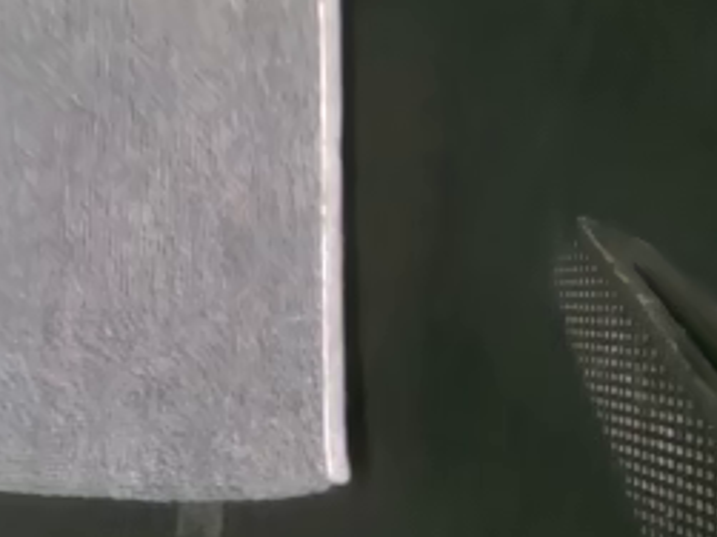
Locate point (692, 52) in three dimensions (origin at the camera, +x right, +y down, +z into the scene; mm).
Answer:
(84, -56, 270)

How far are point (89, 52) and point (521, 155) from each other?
0.12 metres

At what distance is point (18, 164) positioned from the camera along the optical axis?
0.26m

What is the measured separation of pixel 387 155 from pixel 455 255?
0.03 m

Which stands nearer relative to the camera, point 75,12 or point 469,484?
point 75,12

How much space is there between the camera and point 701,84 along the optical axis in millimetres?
271

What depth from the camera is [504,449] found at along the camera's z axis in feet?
0.93

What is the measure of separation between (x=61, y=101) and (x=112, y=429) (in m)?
0.10

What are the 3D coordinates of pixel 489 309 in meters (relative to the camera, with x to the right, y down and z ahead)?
(0.035, 0.012, 0.278)

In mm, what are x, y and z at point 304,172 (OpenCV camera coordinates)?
(-16, -27, 264)

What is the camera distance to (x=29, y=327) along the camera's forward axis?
26.6 cm

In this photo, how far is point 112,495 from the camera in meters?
0.27

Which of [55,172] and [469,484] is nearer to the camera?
[55,172]

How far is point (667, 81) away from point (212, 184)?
12.3 centimetres

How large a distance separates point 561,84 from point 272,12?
3.13 inches

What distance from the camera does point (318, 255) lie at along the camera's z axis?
0.27 meters

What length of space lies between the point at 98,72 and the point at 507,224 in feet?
0.40

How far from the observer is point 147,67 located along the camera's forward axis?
257 millimetres

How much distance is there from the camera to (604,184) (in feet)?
0.90

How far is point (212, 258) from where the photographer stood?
0.871ft
